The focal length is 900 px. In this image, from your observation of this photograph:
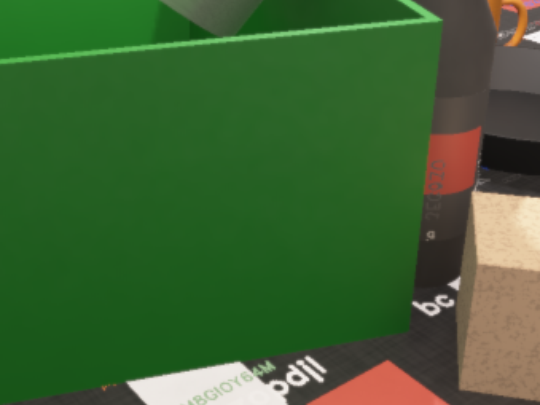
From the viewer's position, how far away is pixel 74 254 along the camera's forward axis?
1.681 ft

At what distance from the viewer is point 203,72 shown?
48.3cm

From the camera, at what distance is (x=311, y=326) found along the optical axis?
0.595 metres

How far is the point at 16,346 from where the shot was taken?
20.90 inches

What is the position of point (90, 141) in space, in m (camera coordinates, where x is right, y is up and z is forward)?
(-0.098, 0.033, 0.481)

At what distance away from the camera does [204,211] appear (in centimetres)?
52.6

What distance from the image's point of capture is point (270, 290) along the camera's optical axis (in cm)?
57.1

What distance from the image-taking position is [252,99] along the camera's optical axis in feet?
1.642

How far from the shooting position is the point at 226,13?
0.631 meters

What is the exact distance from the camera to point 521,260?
0.533 metres
